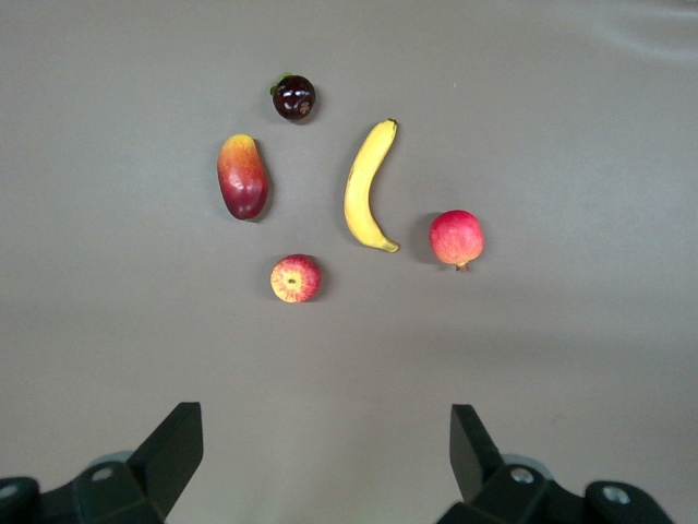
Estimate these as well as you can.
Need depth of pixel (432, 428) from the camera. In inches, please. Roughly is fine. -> 27 in
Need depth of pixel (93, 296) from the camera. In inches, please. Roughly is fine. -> 26 in
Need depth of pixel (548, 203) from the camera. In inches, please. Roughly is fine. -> 25 in
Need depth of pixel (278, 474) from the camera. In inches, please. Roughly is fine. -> 27 in
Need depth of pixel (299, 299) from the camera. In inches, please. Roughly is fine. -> 24 in
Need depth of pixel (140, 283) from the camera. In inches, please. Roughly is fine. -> 26 in
